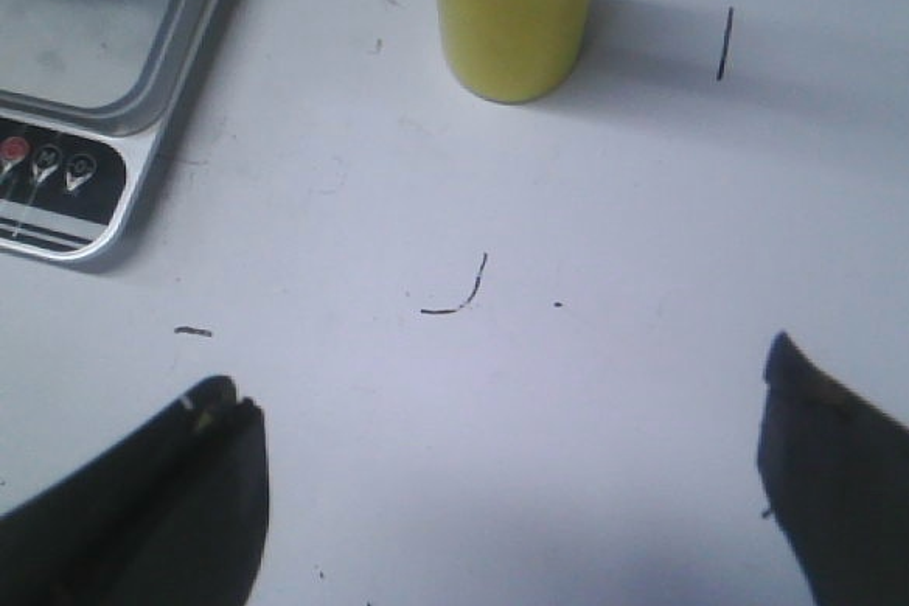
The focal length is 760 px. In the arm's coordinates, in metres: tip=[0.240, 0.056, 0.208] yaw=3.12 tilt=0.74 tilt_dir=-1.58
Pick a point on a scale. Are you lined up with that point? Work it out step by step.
Scale: pixel (104, 20)
Where the gripper would land, going straight down: (517, 483)
Gap right in the picture ≈ -0.162 m
Gap up in the picture ≈ 0.177 m
Picture right, in the arm's axes = (cos(yaw), sin(yaw)) = (cos(3.12), sin(3.12)) = (-1.000, 0.022)
Picture up, in the arm's axes = (-sin(yaw), cos(yaw)) = (-0.022, -1.000)
Move = gap right × picture right + gap up × picture up = -0.162 × (-1.000, 0.022) + 0.177 × (-0.022, -1.000) = (0.158, -0.181) m
Goal = tip + move = (0.240, 0.056) + (0.158, -0.181) = (0.398, -0.125) m
Length of the move = √(0.158² + (-0.181)²) = 0.240 m
Lined up (within 0.02 m)? 0.240 ≥ 0.02, so no
